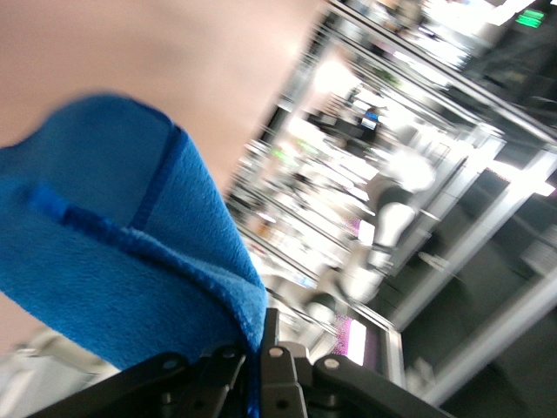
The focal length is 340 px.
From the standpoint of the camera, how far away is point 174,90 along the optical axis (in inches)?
26.97

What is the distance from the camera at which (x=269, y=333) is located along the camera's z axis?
13.6 cm

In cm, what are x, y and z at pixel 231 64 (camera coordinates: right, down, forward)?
(-12.0, -35.4, 80.3)

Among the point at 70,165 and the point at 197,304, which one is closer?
the point at 197,304

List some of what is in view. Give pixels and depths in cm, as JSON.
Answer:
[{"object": "towel", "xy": [114, 252], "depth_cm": 17.6}]

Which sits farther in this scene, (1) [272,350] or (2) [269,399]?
(1) [272,350]

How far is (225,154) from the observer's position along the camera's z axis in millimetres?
1043

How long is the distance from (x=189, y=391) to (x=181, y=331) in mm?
88

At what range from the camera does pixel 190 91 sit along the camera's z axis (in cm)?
72.8

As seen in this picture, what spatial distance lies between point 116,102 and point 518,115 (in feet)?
4.482

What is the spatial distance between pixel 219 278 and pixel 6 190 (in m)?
0.125

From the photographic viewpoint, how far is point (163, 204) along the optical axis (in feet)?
0.716

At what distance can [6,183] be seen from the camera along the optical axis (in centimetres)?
18.4

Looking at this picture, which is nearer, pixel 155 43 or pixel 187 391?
pixel 187 391

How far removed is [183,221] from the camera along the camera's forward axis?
8.63 inches

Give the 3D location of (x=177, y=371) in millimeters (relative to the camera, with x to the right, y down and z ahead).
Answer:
(-33, 51, 107)

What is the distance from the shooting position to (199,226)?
21.9 cm

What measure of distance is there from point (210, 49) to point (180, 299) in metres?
0.666
